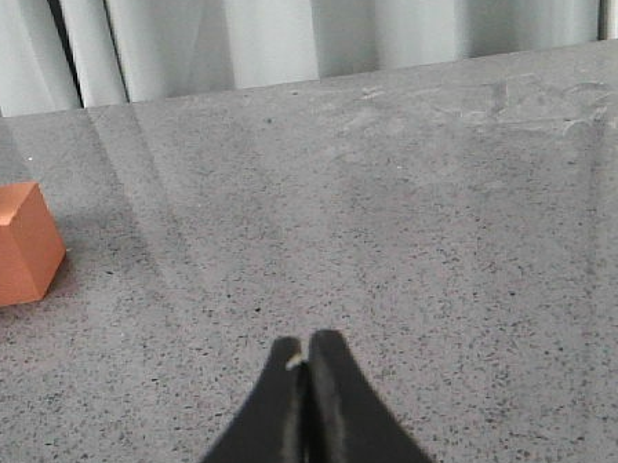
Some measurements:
Tell me the depth offset from point <135, 206> to point <323, 117>.
[A] 0.286 meters [B] 0.169 meters [C] 0.100 meters
[C] 0.100 meters
Tell me the depth offset from point <479, 204> to point <574, 51>.
[A] 0.223 meters [B] 0.380 meters
[A] 0.223 meters
Tell me the depth offset from point <262, 256> to point <513, 10>.
[A] 0.255 meters [B] 0.180 meters
[A] 0.255 meters
At what distance from the camera does point <195, 263> appear?
[A] 0.830 meters [B] 0.466 meters
[B] 0.466 meters
Please estimate how far point <323, 117> lies from point <574, 51>.
[A] 0.460 meters [B] 1.291 meters [C] 0.771 meters [D] 0.274 meters
[D] 0.274 meters
